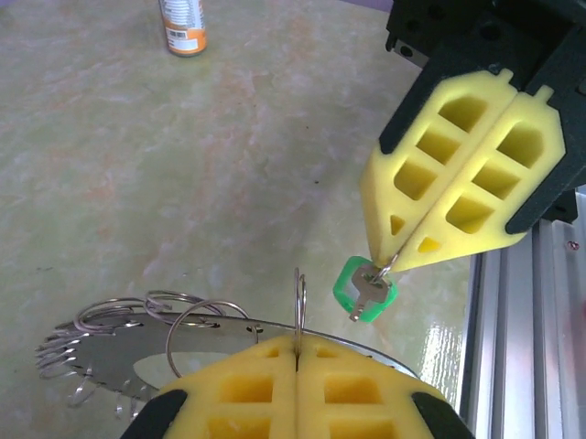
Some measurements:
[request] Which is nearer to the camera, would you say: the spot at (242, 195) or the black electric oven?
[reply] I don't see a black electric oven.
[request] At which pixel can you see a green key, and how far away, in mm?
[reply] (366, 291), 123 millimeters
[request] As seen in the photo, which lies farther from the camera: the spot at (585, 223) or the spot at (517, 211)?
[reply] the spot at (585, 223)
